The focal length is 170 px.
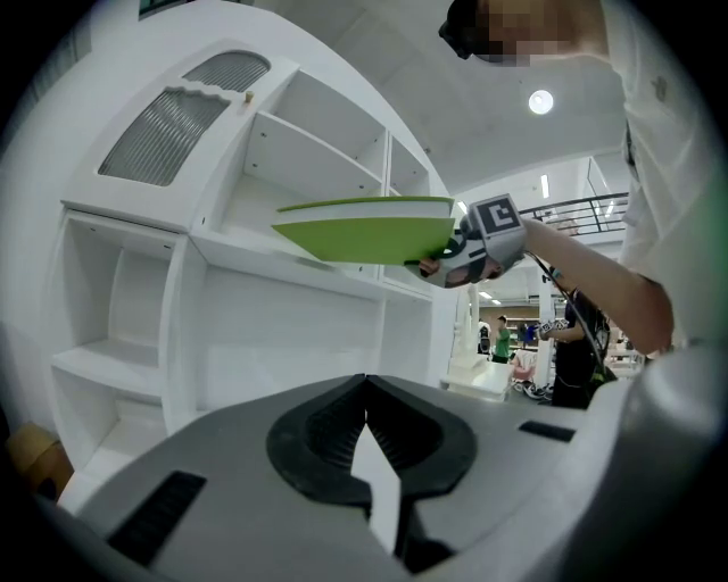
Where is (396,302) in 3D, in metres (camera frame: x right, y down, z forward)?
(0.139, 0.054, 0.751)

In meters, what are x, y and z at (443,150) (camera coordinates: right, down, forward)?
(2.061, -3.717, 3.559)

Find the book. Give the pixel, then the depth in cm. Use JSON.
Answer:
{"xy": [364, 229], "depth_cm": 21.0}

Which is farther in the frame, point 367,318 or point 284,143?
point 367,318

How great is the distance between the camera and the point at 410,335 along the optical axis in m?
0.665

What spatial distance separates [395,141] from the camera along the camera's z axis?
56.8 cm

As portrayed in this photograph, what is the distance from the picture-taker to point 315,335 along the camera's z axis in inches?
23.05

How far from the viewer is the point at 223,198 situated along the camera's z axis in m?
0.318

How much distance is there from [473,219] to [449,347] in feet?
4.466

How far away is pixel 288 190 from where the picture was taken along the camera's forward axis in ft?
1.707

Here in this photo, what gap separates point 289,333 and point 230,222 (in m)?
0.392

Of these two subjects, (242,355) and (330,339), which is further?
(330,339)

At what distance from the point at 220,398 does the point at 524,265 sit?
5521 millimetres

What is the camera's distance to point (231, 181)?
33.2 cm

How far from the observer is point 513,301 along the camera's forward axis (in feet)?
17.519

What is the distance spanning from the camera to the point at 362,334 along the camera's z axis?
2.363 ft

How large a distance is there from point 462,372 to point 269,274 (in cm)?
146.2

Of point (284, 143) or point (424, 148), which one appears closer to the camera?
point (284, 143)
